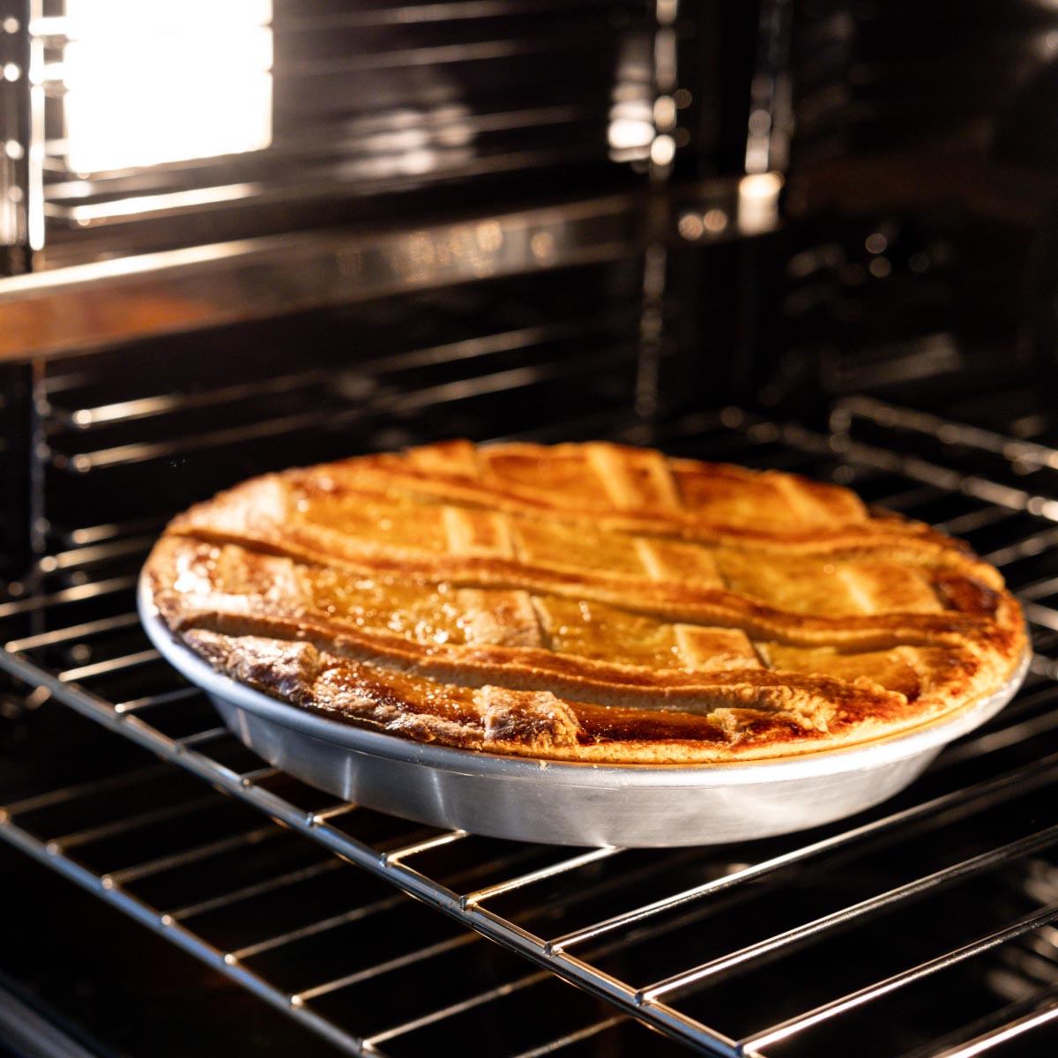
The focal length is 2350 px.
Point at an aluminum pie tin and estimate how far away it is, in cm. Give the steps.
Pixel: (570, 787)
Endpoints: (152, 641), (989, 718)
Apparent size = sqrt((989 - 152)^2 + (718 - 641)^2) = 841 px
True size: about 22.0 cm
Distance from the camera = focal length * true size / apparent size = 2350 * 22.0 / 841 = 61.5 cm
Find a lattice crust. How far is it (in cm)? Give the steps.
Pixel: (585, 607)
Endpoints: (153, 575), (1023, 631)
Apparent size = sqrt((1023 - 153)^2 + (631 - 575)^2) = 872 px
True size: about 25.6 cm
Distance from the camera = focal length * true size / apparent size = 2350 * 25.6 / 872 = 69.0 cm
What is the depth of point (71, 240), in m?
0.724
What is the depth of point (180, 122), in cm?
74.2
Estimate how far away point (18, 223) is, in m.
0.706
